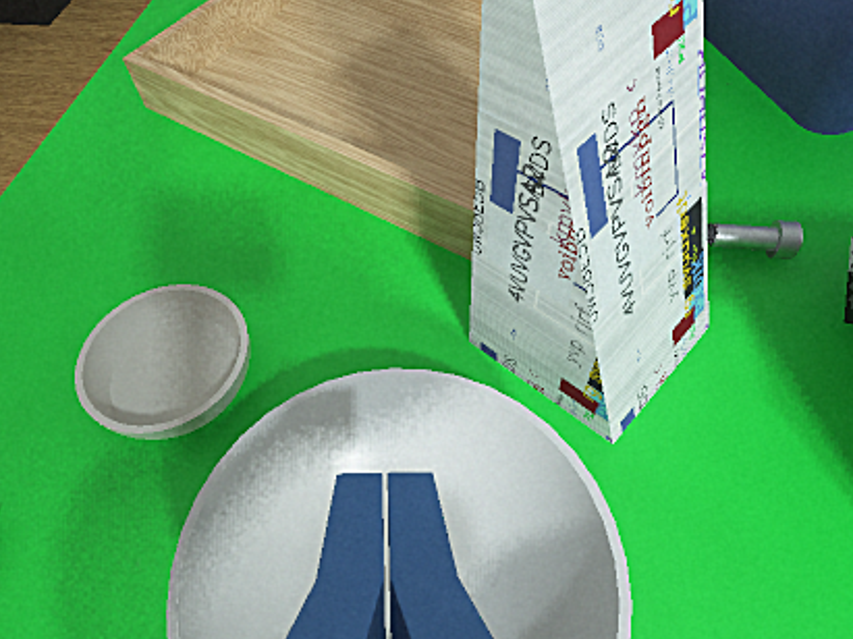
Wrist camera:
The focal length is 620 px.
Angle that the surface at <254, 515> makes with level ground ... 51 deg
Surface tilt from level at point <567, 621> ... 50 deg
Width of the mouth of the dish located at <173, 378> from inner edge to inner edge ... 6.1 cm
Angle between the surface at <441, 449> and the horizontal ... 43 deg
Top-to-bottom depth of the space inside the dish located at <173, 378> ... 1.4 cm
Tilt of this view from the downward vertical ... 35 deg
